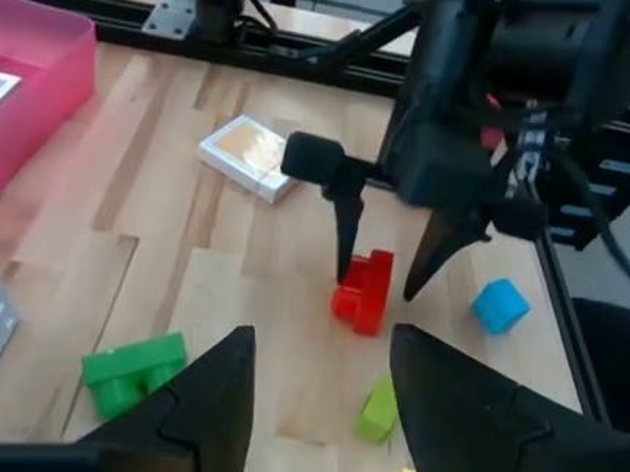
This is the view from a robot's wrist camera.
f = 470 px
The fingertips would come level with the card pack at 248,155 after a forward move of 35.8 centimetres.
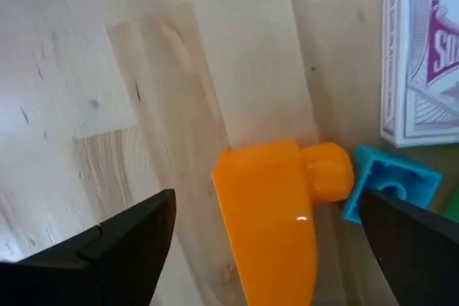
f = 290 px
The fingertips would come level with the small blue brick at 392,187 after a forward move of 1.5 centimetres.
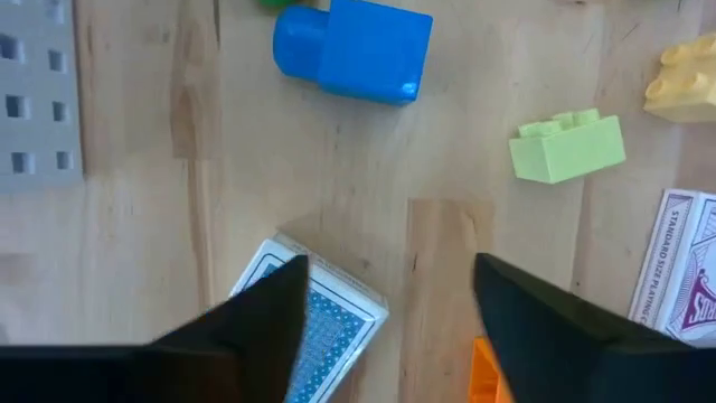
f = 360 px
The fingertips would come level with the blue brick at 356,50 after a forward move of 4.8 centimetres.
